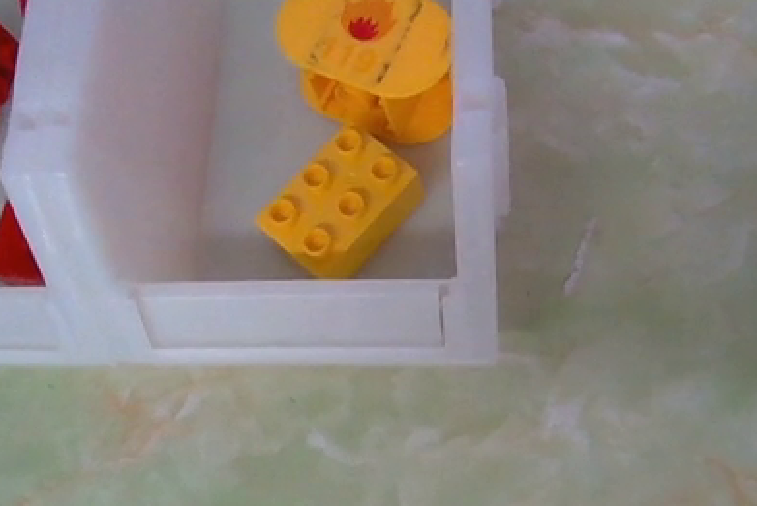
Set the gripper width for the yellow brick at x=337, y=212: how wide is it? ~4.6 cm
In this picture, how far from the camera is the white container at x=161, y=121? ~24.4 cm
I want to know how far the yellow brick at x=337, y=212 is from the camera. ~24.3 cm
